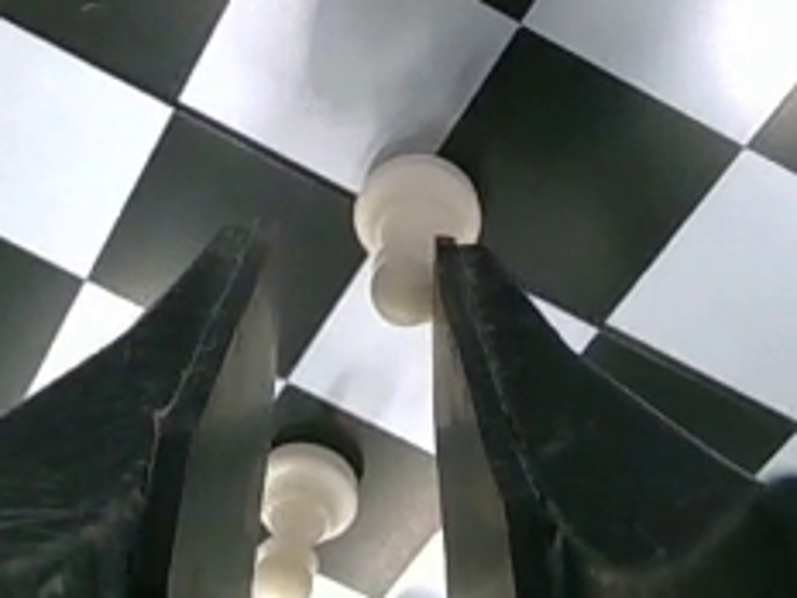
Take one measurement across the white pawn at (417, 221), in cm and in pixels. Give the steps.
True size ~ 2.1 cm
Endpoints: (417, 156), (417, 324)
Size in pixels = 324 - 156 = 168 px
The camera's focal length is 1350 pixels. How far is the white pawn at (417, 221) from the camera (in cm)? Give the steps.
Depth = focal length * true size / size in pixels = 1350 * 2.1 / 168 = 16.9 cm
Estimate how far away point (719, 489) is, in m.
0.078
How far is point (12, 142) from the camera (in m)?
0.177
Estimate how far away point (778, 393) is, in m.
0.180
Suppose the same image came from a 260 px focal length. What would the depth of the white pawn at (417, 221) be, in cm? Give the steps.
Depth = focal length * true size / size in pixels = 260 * 2.1 / 168 = 3.2 cm
